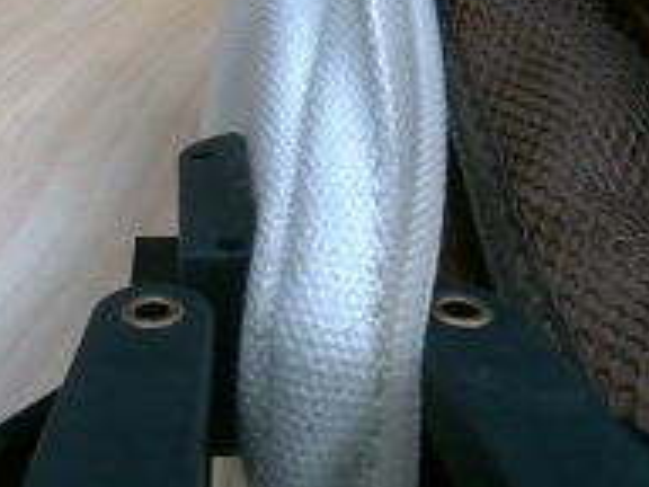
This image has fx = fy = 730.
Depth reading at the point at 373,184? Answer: 89 millimeters
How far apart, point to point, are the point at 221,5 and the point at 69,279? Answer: 172 millimeters
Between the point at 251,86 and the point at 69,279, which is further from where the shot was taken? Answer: the point at 69,279
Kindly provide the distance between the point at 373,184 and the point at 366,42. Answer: 20 millimeters
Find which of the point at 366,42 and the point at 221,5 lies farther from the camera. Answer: the point at 221,5
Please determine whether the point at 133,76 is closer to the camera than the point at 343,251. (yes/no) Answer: no
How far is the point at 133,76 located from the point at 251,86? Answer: 207 millimeters
